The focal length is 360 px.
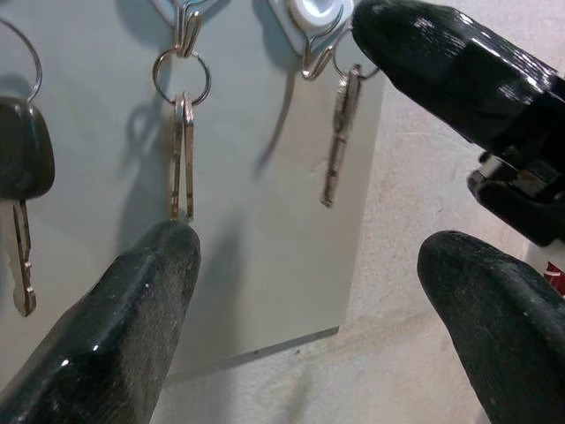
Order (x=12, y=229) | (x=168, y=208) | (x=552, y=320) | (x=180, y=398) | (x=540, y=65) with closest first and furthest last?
(x=552, y=320)
(x=540, y=65)
(x=12, y=229)
(x=168, y=208)
(x=180, y=398)

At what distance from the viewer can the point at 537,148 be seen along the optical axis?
0.111m

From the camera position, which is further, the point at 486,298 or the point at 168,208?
the point at 168,208

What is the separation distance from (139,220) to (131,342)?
0.113 meters

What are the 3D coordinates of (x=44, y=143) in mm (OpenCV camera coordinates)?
(-82, -23, 121)

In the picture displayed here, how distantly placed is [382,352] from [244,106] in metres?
0.238

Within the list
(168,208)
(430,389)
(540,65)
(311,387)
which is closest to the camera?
(540,65)

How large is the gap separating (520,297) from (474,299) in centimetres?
1.2

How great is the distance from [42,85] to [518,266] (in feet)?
0.523

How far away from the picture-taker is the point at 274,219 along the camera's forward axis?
8.00 inches

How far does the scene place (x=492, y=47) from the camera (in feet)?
0.365

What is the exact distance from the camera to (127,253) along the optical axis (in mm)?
76

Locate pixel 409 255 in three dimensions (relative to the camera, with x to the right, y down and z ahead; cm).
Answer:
(9.7, 3.6, 28.5)

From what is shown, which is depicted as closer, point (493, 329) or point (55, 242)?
point (493, 329)

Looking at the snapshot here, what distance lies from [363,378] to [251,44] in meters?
0.270

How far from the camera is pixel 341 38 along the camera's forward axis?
190 mm

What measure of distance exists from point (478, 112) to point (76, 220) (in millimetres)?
158

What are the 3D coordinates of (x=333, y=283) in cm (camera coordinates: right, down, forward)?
(3.2, 4.9, 24.6)

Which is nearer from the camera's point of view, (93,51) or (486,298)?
(486,298)

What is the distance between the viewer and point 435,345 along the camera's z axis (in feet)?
1.145

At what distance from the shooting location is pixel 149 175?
0.160 m

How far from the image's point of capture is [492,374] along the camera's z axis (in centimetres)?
7.1

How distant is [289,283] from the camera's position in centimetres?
22.4
